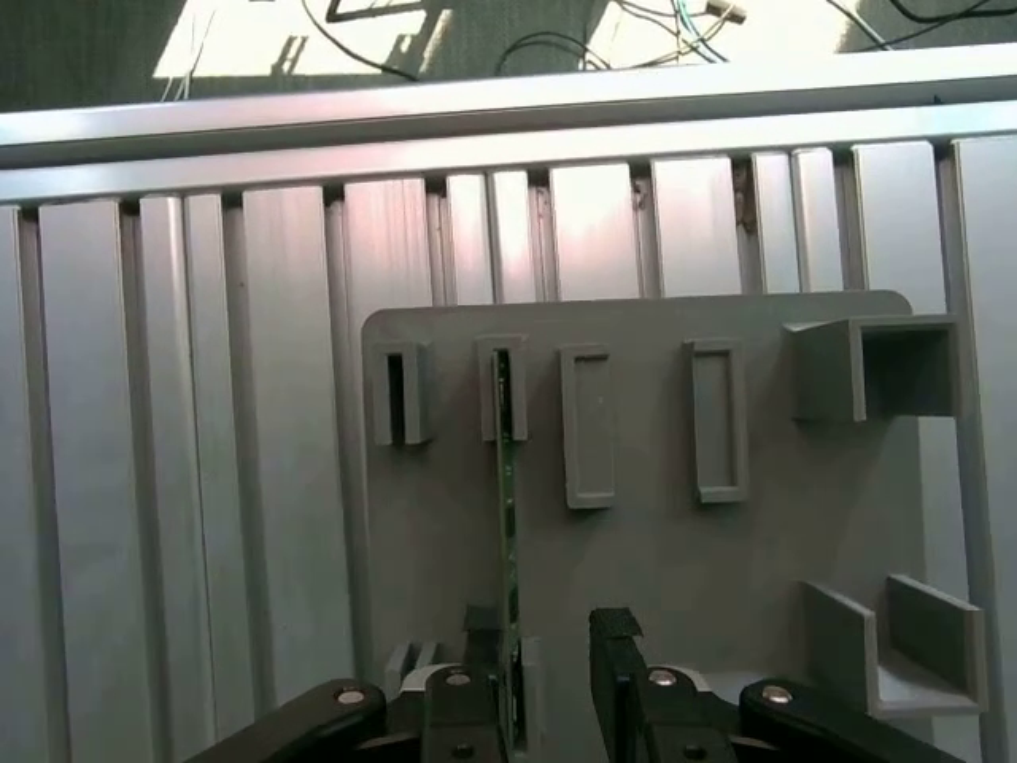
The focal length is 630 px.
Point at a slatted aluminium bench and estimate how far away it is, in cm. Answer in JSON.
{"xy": [191, 476], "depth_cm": 24.2}
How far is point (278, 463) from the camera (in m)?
0.242
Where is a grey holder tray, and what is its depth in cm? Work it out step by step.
Pixel: (668, 558)
Edge pixels: (355, 540), (920, 517)
Apparent span = √((920 − 355)² + (540 − 517)²) = 565 px
Physical span ≈ 21.3 cm
Distance = focal length × physical span ÷ apparent span = 630 × 21.3 ÷ 565 = 23.8 cm
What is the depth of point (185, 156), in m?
0.249
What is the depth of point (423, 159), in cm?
24.4
